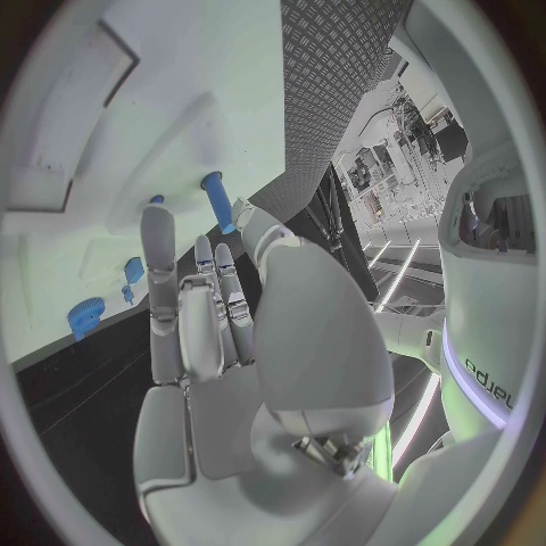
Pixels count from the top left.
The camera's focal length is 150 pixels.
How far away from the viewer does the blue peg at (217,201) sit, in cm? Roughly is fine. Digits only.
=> 12
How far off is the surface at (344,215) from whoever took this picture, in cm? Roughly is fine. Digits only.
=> 128
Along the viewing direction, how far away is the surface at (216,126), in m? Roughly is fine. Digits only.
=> 0.08
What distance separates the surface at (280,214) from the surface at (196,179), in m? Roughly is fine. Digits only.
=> 0.35
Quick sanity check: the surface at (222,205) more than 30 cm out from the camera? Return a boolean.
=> false
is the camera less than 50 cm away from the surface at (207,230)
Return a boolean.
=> true
